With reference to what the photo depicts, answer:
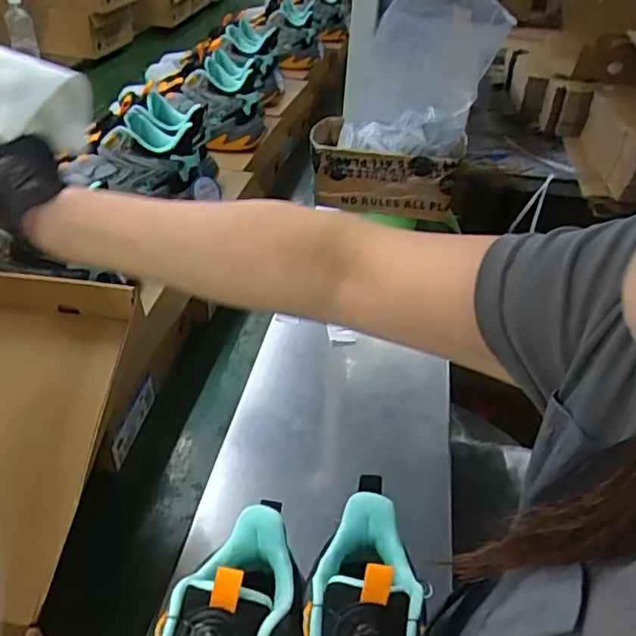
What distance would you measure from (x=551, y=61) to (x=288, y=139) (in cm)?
67.5

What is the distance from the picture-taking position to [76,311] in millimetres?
522

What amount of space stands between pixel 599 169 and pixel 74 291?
1048 mm

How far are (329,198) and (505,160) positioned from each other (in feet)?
1.862

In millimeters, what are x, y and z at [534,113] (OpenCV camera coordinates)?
(531, -500, 1415)

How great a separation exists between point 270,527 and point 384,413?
27.4cm

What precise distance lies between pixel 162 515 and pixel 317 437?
177 mm

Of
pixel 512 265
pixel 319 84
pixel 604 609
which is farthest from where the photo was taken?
pixel 319 84

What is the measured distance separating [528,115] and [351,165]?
0.747 m

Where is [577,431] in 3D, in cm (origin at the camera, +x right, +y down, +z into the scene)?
(12.3, 5.4, 27.4)

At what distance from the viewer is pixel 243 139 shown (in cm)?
98.9

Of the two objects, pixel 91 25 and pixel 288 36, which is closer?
pixel 288 36

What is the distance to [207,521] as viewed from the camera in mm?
545

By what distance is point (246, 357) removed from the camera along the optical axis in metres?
0.731

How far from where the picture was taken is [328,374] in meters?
0.685

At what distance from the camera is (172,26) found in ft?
7.906

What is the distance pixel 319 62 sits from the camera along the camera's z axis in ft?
4.825

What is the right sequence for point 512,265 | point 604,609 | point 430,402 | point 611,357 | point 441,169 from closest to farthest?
point 604,609 < point 611,357 < point 512,265 < point 430,402 < point 441,169

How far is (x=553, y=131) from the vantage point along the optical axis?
1.333m

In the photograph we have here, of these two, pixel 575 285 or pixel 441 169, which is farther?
pixel 441 169

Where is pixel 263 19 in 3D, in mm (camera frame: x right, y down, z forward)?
(-130, -715, 1383)

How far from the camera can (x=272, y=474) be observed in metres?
0.585

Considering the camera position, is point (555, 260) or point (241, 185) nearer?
point (555, 260)
